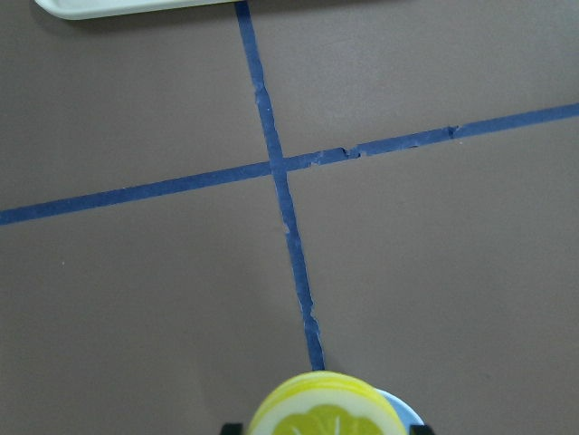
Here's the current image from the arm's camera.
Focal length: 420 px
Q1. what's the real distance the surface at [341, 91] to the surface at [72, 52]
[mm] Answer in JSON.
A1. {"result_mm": 195}

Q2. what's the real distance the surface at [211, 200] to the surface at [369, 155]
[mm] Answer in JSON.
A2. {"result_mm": 115}

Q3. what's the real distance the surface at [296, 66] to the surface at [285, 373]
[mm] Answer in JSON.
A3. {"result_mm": 213}

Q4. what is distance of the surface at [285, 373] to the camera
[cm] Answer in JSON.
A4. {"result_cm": 26.8}

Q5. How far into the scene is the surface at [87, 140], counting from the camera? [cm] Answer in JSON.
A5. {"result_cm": 28.8}

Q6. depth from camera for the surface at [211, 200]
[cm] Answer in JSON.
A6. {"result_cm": 28.5}

